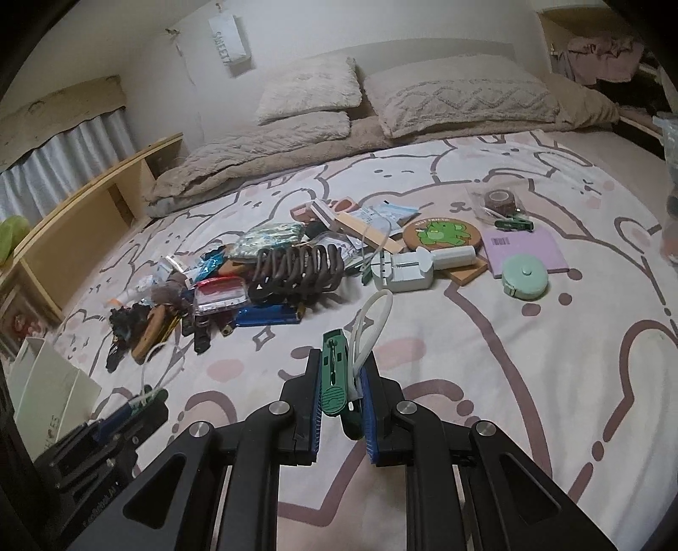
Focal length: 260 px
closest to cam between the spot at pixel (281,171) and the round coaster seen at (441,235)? the round coaster seen at (441,235)
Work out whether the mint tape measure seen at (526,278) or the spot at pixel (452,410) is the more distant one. the mint tape measure seen at (526,278)
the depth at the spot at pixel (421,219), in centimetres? about 33.1 centimetres
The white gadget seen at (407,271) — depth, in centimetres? about 25.3 centimetres
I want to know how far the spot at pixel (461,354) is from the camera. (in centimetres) about 18.4 centimetres
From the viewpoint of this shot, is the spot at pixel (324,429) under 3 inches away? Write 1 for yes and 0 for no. 0
